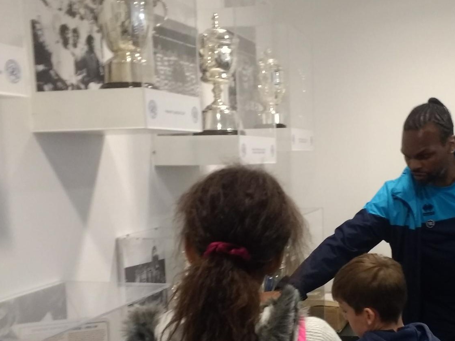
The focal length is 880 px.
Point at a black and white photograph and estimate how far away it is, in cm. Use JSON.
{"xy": [61, 28], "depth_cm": 265.9}
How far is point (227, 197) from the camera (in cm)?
190.4
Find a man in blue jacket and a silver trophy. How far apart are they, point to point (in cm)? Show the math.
Man in blue jacket: at (428, 227), depth: about 317.1 cm
Silver trophy: at (218, 77), depth: about 329.7 cm
Gap in the image plane: about 94.7 cm
Depth gap = 329.7 - 317.1 = 12.6 cm
Total distance = sqrt(gap in the image plane^2 + depth gap^2) = sqrt(94.7^2 + 12.6^2) = 95.5 cm
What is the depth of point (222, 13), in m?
3.28
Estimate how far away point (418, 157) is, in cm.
313.9
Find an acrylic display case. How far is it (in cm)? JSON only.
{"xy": [112, 39], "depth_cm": 267.8}
